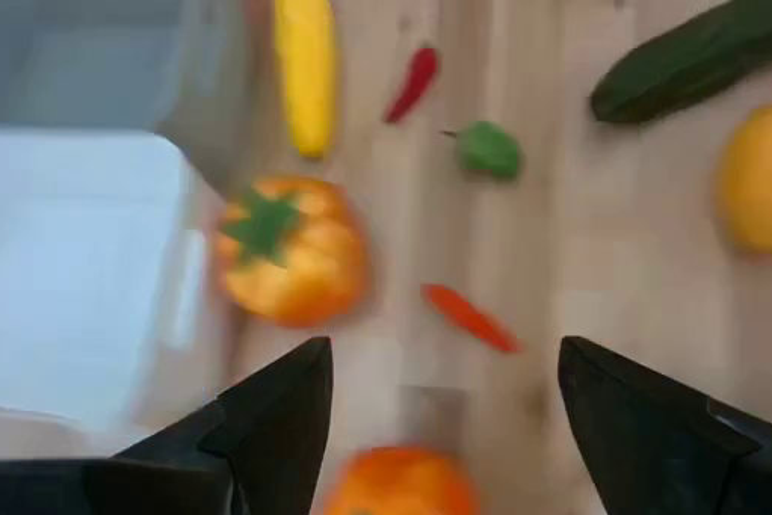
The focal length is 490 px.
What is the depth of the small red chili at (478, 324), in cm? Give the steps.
Physical span ≈ 6.1 cm
Edge pixels: (422, 285), (516, 351)
Apparent span = √((516 - 422)² + (351 - 285)²) = 115 px
Distance = focal length · physical span / apparent span = 490 · 6.1 / 115 = 26.0 cm
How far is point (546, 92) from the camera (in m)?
0.297
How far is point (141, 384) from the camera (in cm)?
21.0
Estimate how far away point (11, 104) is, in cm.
35.5
